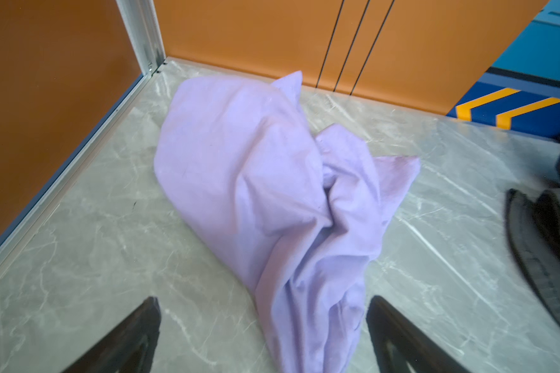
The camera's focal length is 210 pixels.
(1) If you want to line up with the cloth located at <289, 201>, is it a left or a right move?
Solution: Right.
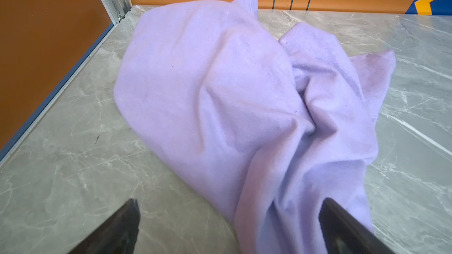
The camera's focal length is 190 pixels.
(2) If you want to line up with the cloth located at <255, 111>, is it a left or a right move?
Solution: Right.
